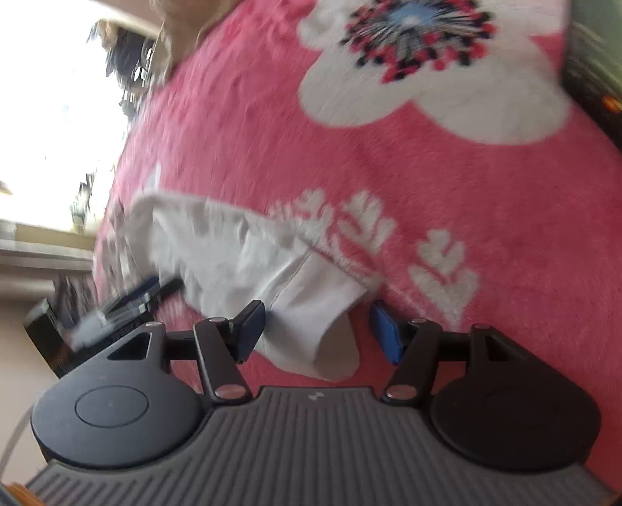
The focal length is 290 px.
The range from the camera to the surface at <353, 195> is 5.6 inches.
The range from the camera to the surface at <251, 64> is 9.2 inches.
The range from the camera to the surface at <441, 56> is 4.6 inches.
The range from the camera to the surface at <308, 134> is 6.6 inches.
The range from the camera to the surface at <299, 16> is 7.9 inches.
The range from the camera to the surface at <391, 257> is 5.1 inches.
